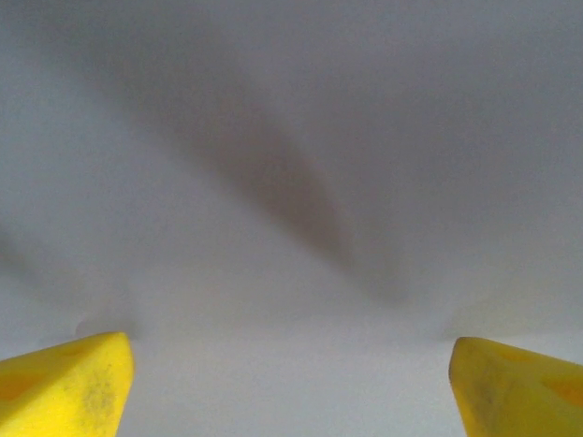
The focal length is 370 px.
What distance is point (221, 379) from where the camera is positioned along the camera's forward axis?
0.106 meters

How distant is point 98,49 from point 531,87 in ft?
0.309

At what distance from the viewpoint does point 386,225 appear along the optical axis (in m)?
0.091

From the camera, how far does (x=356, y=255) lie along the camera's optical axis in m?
0.093

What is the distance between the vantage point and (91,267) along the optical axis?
9.4cm

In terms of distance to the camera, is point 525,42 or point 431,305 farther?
point 431,305

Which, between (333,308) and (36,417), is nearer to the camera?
(36,417)

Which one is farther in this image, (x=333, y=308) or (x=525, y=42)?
(x=333, y=308)

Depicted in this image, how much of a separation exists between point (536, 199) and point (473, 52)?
3.9 centimetres

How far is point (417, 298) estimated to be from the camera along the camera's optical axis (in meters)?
0.098

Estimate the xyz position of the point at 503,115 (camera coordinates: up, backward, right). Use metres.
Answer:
(0.023, -0.082, 0.048)

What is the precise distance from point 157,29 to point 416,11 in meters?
0.054

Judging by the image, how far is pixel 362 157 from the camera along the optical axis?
0.085 m

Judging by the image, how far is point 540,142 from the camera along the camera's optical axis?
84mm

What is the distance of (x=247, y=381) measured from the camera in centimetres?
10.6

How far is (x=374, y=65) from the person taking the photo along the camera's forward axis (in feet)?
0.259

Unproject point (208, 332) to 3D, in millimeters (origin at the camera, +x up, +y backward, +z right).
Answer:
(-31, -101, -23)

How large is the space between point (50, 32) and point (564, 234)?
0.128 metres

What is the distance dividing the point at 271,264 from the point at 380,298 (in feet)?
0.099

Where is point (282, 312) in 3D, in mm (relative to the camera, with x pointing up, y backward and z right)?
(-25, -99, -2)
